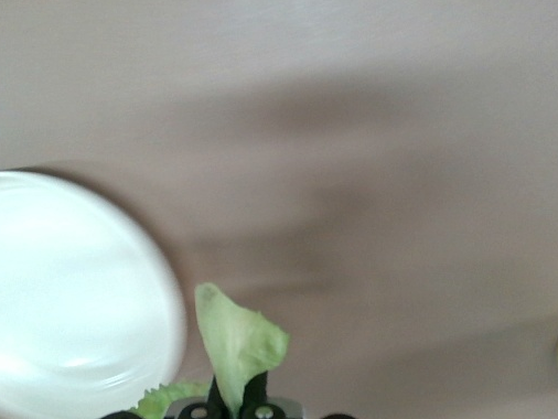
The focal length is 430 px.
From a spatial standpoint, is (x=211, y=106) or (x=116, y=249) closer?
(x=211, y=106)

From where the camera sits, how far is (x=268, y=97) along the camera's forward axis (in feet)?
0.825

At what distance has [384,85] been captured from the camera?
0.801 feet

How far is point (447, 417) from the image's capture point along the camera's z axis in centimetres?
31.5

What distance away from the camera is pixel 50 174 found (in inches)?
10.93

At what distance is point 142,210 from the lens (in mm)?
281

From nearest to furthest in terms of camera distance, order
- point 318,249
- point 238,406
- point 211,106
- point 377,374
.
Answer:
point 238,406
point 211,106
point 318,249
point 377,374

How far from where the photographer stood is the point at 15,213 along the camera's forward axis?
282 millimetres

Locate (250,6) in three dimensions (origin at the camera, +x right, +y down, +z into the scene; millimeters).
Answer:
(-15, -111, 236)

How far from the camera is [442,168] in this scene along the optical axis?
10.09 inches

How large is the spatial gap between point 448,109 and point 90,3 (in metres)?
0.211

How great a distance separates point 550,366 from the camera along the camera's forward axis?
0.294 meters

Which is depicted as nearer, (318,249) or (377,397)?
(318,249)

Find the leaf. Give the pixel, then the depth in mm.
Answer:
[236, 342], 136 mm

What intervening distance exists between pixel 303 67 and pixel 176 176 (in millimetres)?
102

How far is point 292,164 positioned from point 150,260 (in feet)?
0.365

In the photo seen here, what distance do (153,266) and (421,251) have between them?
0.574ft

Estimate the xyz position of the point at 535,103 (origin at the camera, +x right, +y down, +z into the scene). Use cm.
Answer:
(14.3, -5.9, 24.1)
